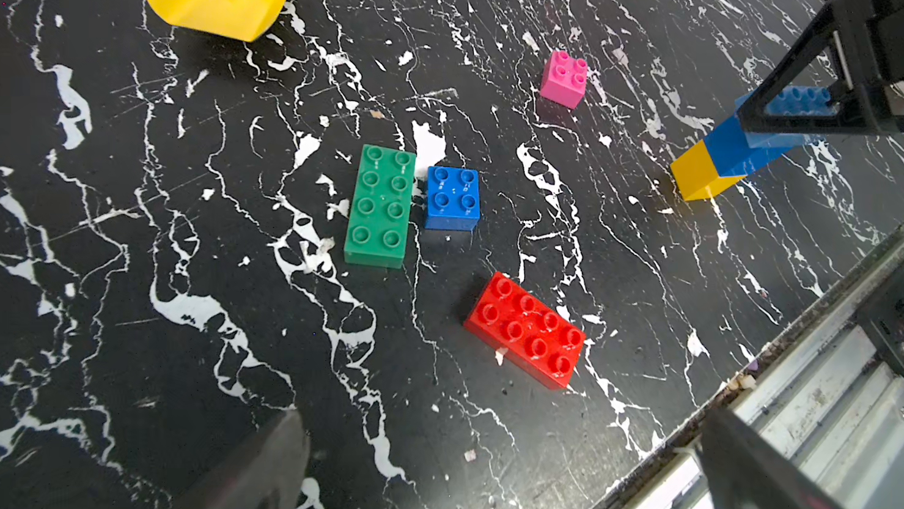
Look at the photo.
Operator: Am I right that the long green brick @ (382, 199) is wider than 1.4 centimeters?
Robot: yes
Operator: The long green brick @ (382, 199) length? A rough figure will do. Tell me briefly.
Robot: I make the long green brick @ (382, 199) about 7 centimeters.
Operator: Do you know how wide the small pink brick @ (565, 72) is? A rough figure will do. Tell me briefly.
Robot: 3 centimeters or so.
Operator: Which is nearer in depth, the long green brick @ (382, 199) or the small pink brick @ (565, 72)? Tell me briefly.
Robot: The long green brick is nearer the lens.
